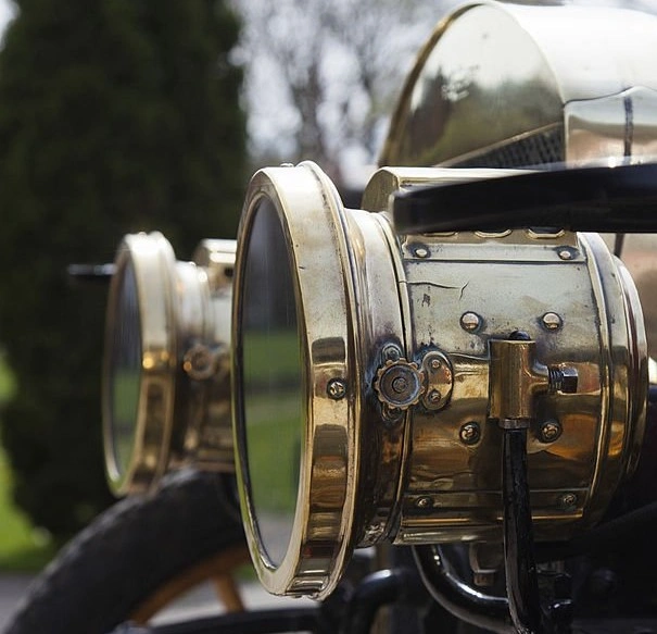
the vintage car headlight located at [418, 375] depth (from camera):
88.7 centimetres
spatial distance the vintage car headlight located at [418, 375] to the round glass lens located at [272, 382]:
23.8 centimetres
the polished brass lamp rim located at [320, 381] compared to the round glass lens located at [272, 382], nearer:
the polished brass lamp rim
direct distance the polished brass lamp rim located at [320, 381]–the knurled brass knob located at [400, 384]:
4.1 centimetres
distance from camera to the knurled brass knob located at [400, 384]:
88.3 centimetres
